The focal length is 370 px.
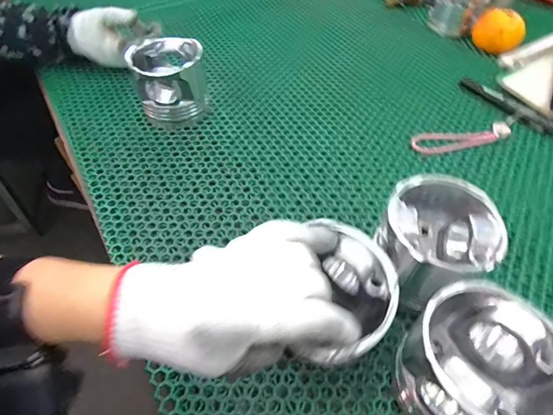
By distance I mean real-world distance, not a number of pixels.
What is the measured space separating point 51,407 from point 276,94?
470 mm

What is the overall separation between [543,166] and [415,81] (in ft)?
0.717

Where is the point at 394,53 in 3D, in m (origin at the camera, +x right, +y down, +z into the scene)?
(0.205, -0.267, 0.645)

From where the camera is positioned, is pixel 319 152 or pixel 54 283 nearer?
pixel 54 283

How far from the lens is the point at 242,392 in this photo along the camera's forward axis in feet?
1.009

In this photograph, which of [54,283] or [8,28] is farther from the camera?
[8,28]

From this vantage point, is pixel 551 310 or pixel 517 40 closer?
pixel 551 310

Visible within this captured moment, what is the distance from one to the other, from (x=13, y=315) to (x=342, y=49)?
625 millimetres

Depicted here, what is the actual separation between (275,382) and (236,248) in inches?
5.08

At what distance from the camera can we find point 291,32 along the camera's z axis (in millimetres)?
694

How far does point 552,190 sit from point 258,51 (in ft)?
1.581

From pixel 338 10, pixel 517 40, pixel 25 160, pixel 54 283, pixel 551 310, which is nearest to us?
pixel 54 283

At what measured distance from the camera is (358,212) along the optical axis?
421 millimetres

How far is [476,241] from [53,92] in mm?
606

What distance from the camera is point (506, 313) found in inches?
10.62

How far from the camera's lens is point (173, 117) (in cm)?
49.6

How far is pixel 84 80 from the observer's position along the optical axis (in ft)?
1.873

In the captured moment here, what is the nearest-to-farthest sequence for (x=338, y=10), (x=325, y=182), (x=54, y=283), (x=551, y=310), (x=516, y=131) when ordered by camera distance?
(x=54, y=283), (x=551, y=310), (x=325, y=182), (x=516, y=131), (x=338, y=10)

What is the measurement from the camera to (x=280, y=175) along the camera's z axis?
17.85 inches

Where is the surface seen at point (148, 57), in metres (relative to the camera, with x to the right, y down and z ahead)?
(-0.173, -0.202, 0.491)

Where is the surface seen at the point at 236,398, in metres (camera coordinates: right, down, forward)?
(-0.033, 0.154, 0.304)

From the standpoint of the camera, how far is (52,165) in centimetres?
108.7

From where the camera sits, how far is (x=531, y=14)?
716 millimetres
